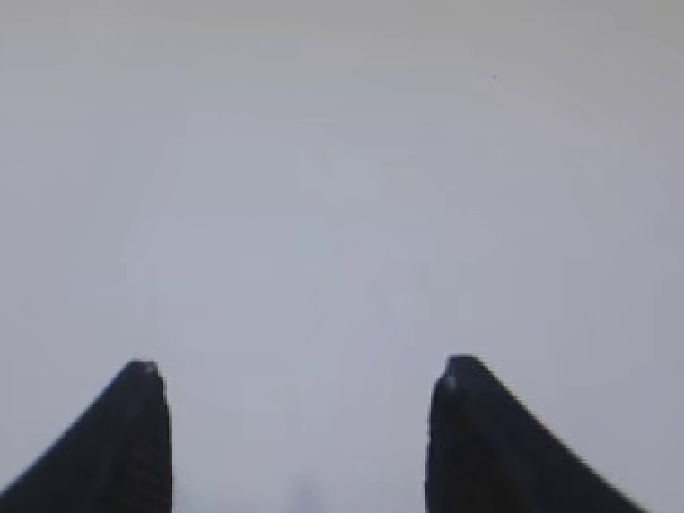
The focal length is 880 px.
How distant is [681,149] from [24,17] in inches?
13.73

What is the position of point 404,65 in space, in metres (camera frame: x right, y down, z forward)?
(0.033, -0.100, 0.458)

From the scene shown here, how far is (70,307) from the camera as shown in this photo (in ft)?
1.215

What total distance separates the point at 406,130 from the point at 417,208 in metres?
0.049

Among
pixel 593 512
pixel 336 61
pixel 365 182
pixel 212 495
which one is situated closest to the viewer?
pixel 593 512

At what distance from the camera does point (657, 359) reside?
14.43 inches

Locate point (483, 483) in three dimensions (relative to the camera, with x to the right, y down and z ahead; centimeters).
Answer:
(1.5, 2.3, 9.4)

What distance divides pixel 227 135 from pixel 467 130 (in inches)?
4.66

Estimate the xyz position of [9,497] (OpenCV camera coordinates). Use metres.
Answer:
(-0.031, 0.023, 0.084)

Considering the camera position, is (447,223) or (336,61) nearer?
(447,223)

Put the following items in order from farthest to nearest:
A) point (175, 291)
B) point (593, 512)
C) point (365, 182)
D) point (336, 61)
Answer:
point (336, 61) → point (365, 182) → point (175, 291) → point (593, 512)

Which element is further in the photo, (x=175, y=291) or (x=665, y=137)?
(x=665, y=137)

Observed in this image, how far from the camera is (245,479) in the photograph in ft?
1.093

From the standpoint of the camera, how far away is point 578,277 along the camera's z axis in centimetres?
38.7

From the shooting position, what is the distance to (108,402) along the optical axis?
10.4 centimetres

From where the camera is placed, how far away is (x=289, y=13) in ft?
1.571

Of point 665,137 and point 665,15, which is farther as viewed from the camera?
point 665,15

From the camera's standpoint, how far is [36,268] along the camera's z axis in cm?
38.0

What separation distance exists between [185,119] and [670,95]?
9.60 inches

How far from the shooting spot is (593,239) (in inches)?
15.70

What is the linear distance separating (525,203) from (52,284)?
0.702 feet

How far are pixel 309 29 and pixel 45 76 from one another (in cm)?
14.1

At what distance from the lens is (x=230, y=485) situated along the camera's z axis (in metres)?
0.332
